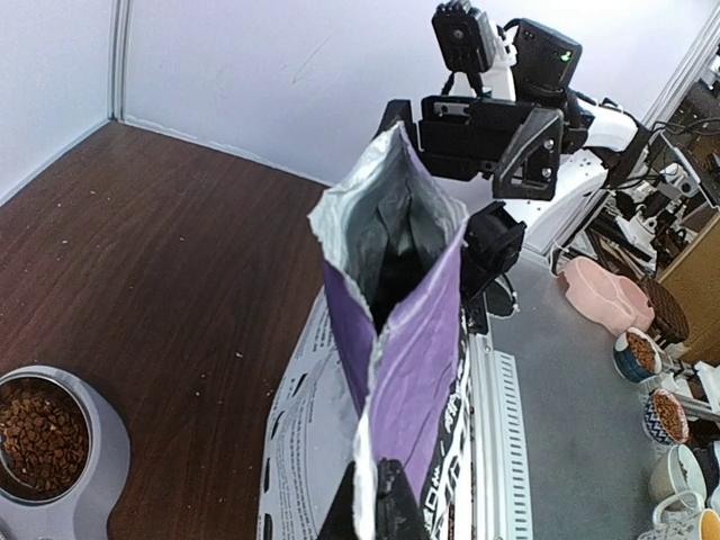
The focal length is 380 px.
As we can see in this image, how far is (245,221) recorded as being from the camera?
1.791 feet

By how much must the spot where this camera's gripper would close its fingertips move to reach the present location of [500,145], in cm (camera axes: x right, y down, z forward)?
(9.9, -15.8, 17.4)

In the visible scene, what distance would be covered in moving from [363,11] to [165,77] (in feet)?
1.333

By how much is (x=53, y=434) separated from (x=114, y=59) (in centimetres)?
69.6

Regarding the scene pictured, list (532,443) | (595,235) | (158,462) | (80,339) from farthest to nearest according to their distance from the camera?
(595,235), (532,443), (80,339), (158,462)

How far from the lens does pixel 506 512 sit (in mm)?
367

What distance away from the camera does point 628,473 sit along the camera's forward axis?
45.5 cm

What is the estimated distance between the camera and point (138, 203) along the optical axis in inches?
19.30

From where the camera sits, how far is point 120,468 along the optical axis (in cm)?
26.0

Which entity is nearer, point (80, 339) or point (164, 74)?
point (80, 339)

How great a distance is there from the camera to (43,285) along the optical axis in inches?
13.60

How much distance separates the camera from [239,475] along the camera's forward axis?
1.024ft

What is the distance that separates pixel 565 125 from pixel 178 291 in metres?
0.473

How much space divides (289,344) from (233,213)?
242 millimetres

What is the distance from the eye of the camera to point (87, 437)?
254 mm

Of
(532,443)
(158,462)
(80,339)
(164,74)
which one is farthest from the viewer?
(164,74)

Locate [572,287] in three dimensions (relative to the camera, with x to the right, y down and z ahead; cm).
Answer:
(42.1, 1.1, 71.4)

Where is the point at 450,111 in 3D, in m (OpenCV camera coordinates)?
(0.065, -0.137, 0.280)

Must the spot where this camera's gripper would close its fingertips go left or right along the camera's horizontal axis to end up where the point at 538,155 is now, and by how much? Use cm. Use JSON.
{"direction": "right", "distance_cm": 11.2}

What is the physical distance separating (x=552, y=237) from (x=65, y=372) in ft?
2.853

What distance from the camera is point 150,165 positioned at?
55.5 centimetres

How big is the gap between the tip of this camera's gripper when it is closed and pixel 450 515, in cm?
33.7

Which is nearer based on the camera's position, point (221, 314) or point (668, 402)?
point (221, 314)

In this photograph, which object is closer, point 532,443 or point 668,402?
point 532,443

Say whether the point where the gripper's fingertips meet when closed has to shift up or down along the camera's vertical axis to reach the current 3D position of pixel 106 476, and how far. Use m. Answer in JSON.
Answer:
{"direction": "down", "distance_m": 0.109}

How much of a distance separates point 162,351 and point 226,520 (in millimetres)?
190

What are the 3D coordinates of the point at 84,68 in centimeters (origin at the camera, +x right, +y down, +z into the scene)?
(-52.7, -39.5, 48.6)
